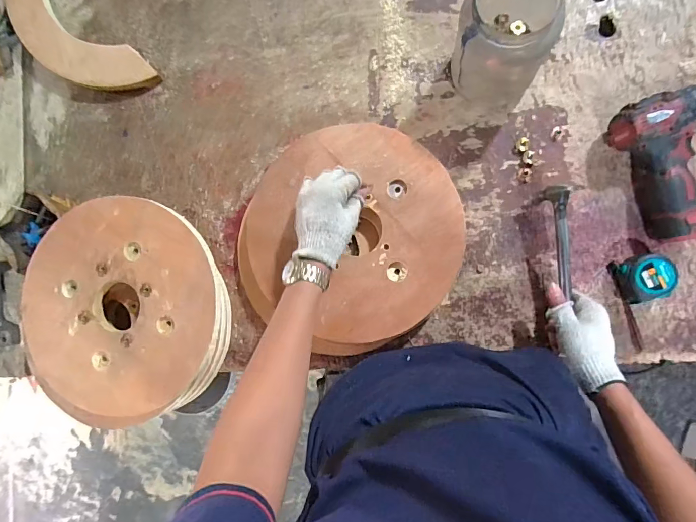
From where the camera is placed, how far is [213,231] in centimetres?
66.2

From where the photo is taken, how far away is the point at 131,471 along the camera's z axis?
1.466 m

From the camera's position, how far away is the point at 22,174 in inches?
28.44

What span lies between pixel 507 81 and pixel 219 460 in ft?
1.850

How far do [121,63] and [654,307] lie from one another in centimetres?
92.4

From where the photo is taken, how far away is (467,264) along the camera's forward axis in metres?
0.584

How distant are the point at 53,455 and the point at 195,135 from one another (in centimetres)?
158.0

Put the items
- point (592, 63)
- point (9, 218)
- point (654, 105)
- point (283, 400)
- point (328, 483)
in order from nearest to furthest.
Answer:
1. point (328, 483)
2. point (283, 400)
3. point (654, 105)
4. point (592, 63)
5. point (9, 218)

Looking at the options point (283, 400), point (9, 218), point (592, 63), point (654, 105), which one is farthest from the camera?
point (9, 218)

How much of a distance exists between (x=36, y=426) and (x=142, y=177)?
144.8cm

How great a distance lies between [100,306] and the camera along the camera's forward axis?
59.0cm

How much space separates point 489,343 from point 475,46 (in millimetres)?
405

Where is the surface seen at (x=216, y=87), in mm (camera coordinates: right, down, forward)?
(-224, -296, 656)

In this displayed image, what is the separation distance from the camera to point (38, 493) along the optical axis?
1.521 metres

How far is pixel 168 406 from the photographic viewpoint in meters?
0.584

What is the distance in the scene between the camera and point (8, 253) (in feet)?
2.144

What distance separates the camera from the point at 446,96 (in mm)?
599

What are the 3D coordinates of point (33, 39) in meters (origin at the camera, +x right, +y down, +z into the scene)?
(-0.555, -0.390, 0.678)

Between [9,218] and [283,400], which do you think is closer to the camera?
[283,400]

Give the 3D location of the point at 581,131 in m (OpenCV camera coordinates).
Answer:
(0.343, -0.190, 0.563)

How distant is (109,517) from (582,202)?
190.8 cm

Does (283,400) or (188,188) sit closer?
(283,400)
